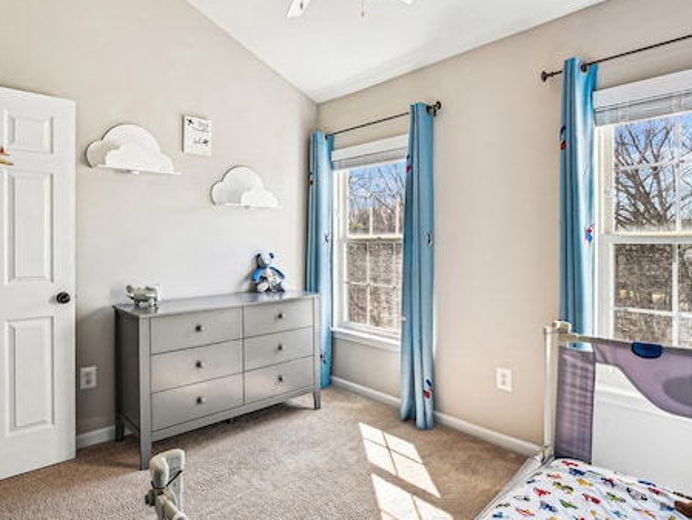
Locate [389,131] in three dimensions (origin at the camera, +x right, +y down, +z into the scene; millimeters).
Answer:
(313, -963, 3326)

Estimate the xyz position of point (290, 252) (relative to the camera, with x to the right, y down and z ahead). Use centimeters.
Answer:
(-48, -7, 371)

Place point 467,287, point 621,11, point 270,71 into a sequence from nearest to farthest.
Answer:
point 621,11
point 467,287
point 270,71

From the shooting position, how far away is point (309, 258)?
377 cm

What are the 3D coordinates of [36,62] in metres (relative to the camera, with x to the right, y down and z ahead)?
(-1.78, -1.13, 2.36)

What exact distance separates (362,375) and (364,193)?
1.47 metres

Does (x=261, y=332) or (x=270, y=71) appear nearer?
(x=261, y=332)

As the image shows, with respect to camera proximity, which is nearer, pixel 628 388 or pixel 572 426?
pixel 572 426

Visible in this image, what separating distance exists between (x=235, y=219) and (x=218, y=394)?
1274 millimetres

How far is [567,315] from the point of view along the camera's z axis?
2.38m

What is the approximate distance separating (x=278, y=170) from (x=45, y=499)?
2.58 m

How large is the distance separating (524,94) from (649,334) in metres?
1.43

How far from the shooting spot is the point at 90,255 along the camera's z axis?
8.48ft

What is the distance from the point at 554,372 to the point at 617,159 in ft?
3.88

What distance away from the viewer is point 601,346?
186 cm

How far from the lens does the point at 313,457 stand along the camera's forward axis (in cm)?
257

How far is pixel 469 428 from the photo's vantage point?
2.96 metres

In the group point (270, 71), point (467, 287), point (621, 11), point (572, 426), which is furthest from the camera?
point (270, 71)

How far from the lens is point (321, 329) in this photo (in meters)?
3.72

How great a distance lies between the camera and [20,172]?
2210 millimetres

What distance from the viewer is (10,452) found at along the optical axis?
2231 millimetres

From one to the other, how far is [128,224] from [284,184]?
1316mm

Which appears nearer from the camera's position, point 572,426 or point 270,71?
point 572,426
